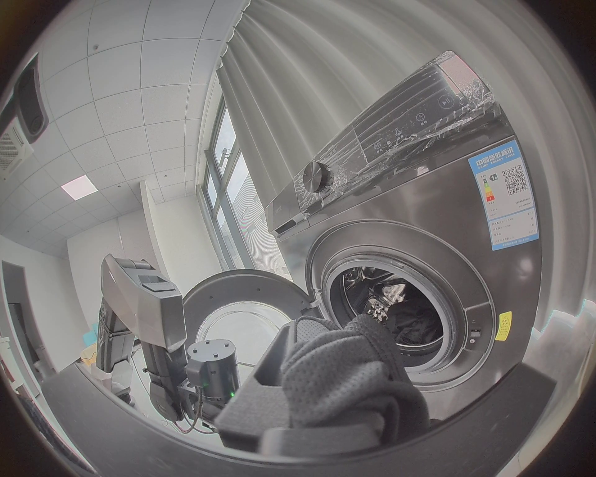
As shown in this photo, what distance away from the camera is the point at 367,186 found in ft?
0.73

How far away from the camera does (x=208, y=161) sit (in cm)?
254.6

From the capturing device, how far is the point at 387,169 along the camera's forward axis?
189mm

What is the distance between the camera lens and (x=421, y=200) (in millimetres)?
173

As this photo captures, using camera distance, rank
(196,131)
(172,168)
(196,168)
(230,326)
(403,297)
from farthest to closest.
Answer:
(196,168) > (172,168) > (196,131) > (403,297) > (230,326)

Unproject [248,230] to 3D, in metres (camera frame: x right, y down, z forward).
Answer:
(-0.779, -0.116, 2.461)

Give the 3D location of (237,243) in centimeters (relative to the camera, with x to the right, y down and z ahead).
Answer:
(-102.3, 8.0, 263.5)

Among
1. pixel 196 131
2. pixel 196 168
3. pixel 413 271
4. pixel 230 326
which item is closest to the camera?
pixel 413 271

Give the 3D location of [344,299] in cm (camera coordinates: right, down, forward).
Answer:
(13.8, 18.4, 45.6)

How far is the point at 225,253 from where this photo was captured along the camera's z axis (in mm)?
3539

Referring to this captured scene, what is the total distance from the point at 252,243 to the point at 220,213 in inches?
52.32

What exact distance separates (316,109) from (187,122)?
7.554 feet

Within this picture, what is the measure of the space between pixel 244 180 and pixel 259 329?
205.6 centimetres

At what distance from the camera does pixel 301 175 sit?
340 mm

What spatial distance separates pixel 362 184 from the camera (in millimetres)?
227

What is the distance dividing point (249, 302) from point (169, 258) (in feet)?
11.98

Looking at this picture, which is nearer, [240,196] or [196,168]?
[240,196]

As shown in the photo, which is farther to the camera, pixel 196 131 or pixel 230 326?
pixel 196 131

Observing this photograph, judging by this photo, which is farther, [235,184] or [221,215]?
[221,215]

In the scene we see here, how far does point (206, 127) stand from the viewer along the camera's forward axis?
6.732 feet

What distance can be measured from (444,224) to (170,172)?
3.82 meters

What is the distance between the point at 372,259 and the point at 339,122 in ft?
2.22

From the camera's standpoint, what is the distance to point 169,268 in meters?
2.83
